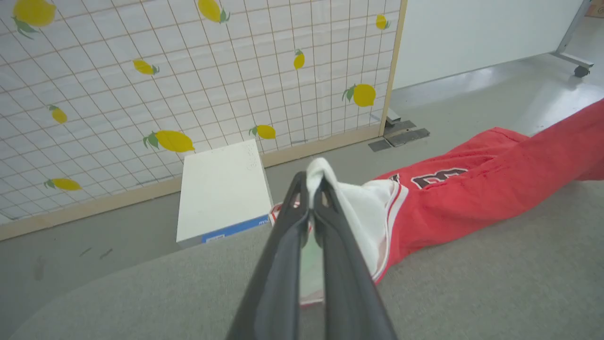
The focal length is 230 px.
The garment at pixel <472, 203> is at a depth of 20.0 cm.
Point <442, 317> is at a depth of 18.2 cm.
Point <146, 276> is at a depth of 24.5 cm.
Point <59, 185> is at a depth of 63.6 cm.
Point <90, 119> is at a depth of 54.6 cm.
Point <60, 161> is at a depth of 59.0 cm.
